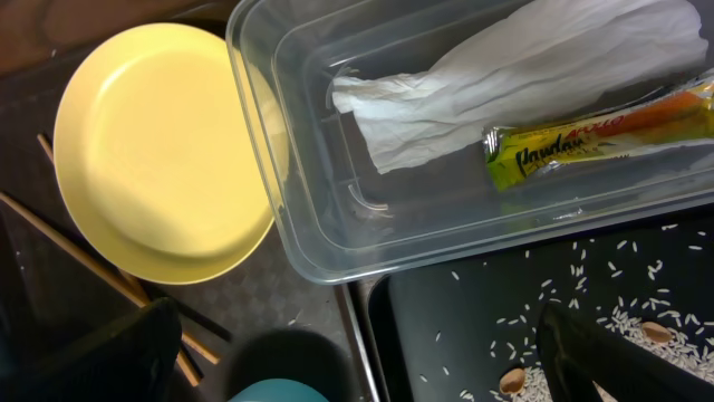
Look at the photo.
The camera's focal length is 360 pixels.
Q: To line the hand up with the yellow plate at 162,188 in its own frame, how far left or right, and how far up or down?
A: left 15.1 cm, down 3.7 cm
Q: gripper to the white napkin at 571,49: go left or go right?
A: right
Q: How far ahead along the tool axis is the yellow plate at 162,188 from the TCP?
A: 18.6 cm
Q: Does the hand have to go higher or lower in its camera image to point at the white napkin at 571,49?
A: up
